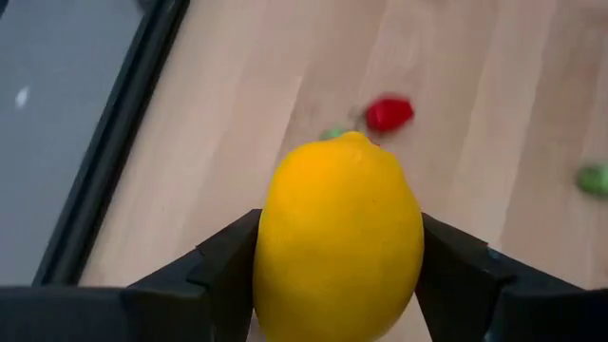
Relative to the photo, should the red pepper be pushed down or up so it arrives at the yellow lemon?
down
depth check: moving the yellow lemon to the red pepper, does it go closer to the camera or farther from it?
farther
Robot gripper fingers open to 2 centimetres: is the red pepper too wide to fit between them?
Yes
